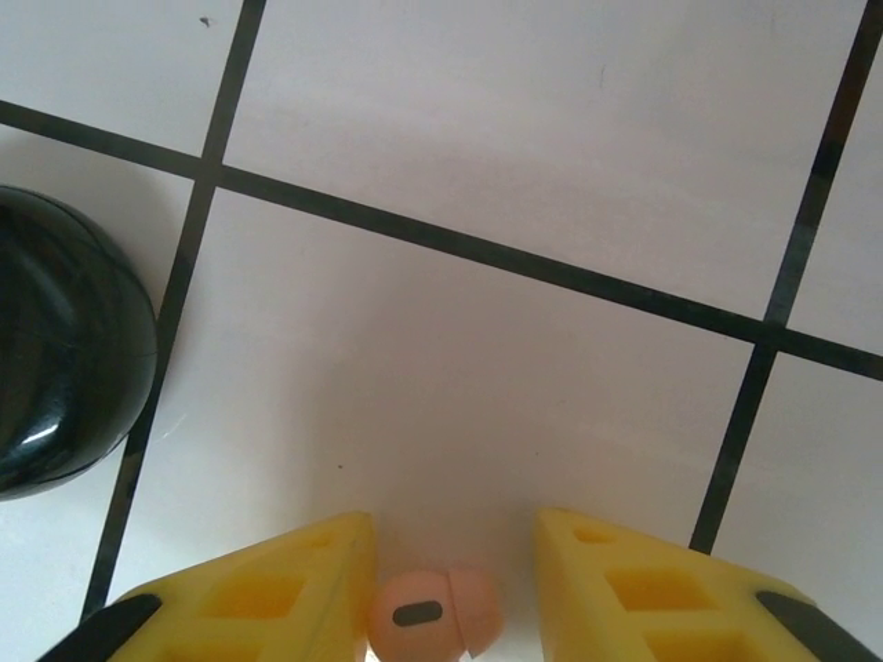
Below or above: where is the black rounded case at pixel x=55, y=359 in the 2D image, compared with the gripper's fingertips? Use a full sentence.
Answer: In the 2D image, the black rounded case at pixel x=55, y=359 is above the gripper's fingertips.
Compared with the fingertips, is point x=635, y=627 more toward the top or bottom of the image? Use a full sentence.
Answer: Point x=635, y=627 is closer to the bottom edge than the fingertips.
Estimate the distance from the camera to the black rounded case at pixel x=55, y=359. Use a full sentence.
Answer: Along the camera's viewing axis, the black rounded case is 8.0 cm out.
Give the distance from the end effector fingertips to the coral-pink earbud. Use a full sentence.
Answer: The distance separating the coral-pink earbud from the fingertips is 1.3 cm.
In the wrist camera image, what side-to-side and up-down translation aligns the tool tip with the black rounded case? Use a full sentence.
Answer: To face the black rounded case head-on, the hand should translate 5.9 cm left and 3.4 cm up.
